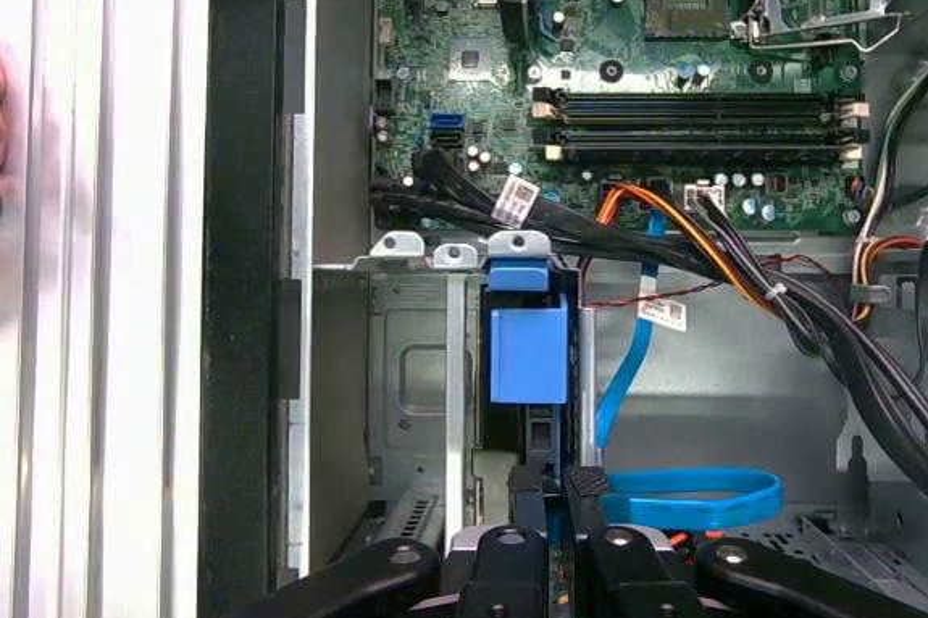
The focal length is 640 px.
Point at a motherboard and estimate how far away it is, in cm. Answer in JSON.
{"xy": [575, 41], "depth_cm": 32.4}
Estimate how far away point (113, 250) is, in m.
0.346
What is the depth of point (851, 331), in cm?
24.5
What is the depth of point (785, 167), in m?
0.315
